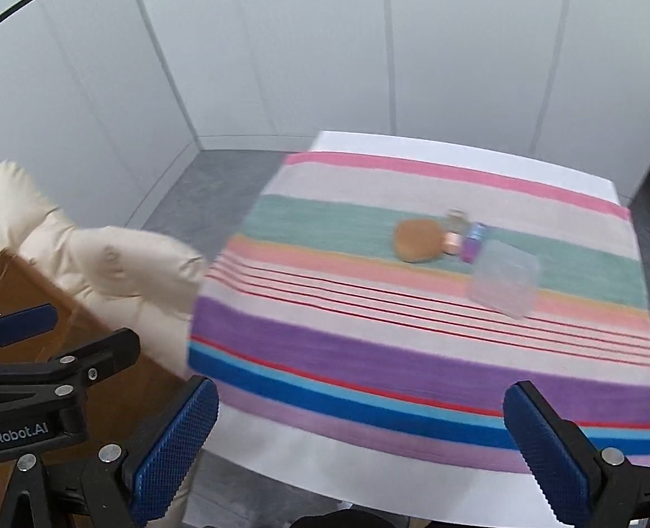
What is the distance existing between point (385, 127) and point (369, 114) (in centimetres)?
7.3

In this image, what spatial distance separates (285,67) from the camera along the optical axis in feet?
3.331

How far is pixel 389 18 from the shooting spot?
764mm

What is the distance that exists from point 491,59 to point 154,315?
1004 millimetres

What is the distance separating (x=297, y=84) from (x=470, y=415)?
1.108 metres

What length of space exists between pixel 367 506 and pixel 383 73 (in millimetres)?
1058

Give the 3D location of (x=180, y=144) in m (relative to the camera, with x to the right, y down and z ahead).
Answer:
(-0.646, -0.532, 1.365)

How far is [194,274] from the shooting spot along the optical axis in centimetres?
42.2

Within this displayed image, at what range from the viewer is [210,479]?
28.01 inches

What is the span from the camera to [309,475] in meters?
0.295

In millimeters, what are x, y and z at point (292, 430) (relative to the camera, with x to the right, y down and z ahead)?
(-36, 170, 325)

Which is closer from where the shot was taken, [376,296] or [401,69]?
[376,296]

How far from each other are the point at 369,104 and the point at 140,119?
0.869 metres

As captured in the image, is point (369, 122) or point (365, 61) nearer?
point (365, 61)

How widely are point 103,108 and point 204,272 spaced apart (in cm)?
98.6

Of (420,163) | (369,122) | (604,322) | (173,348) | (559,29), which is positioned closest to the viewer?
(604,322)

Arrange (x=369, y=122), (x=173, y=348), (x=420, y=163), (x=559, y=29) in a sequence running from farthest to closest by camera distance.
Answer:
1. (x=369, y=122)
2. (x=559, y=29)
3. (x=420, y=163)
4. (x=173, y=348)

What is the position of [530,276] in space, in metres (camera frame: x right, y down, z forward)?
(0.236, 0.012, 0.346)

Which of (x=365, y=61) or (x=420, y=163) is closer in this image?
(x=420, y=163)

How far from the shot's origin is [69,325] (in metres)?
0.231

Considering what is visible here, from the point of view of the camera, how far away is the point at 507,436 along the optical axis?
0.912 ft

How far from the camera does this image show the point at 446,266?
403 millimetres

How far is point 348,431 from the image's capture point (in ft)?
1.034
